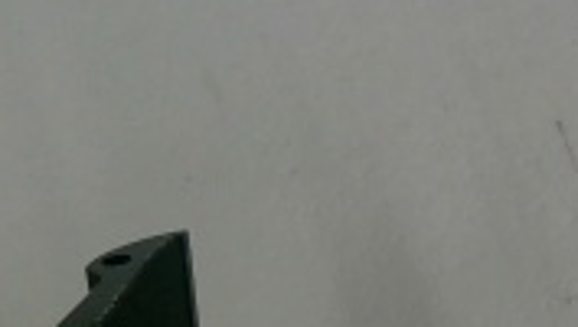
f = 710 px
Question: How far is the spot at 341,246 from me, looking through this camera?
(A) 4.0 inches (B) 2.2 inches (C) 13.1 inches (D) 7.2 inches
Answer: D

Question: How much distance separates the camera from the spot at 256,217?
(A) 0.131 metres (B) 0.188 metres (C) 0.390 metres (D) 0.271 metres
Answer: B

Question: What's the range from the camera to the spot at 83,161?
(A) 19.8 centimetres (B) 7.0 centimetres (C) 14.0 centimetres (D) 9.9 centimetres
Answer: A

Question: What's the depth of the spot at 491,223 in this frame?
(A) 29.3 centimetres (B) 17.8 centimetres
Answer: B

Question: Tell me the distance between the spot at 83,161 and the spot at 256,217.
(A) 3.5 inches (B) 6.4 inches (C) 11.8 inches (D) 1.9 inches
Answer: D

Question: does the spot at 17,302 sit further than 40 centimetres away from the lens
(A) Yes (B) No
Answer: B

